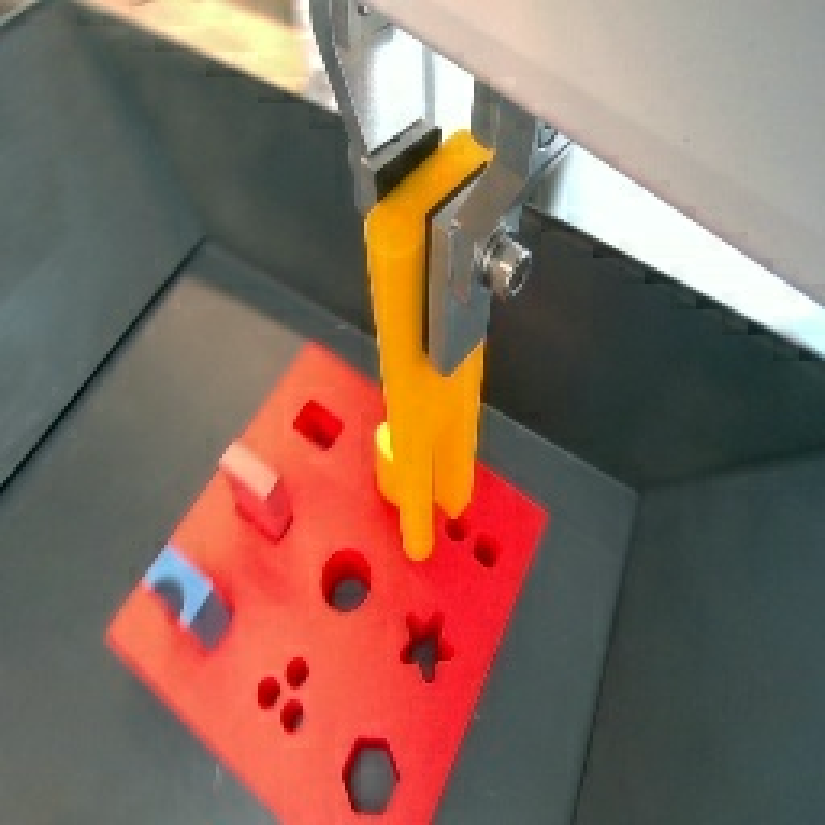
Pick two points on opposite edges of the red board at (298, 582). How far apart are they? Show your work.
True span ≈ 22.7 cm
Endpoints: (194, 510), (474, 705)
Span in the image = √((474 - 194)² + (705 - 510)²) = 341 px
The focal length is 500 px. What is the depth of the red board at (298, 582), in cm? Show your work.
Distance from the camera = focal length · true span / span in the image = 500 · 22.7 / 341 = 33.3 cm
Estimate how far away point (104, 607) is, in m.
0.392
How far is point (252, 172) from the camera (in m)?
0.483
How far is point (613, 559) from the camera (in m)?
0.429
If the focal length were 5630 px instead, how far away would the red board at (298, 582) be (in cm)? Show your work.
Distance from the camera = focal length · true span / span in the image = 5630 · 22.7 / 341 = 374.8 cm
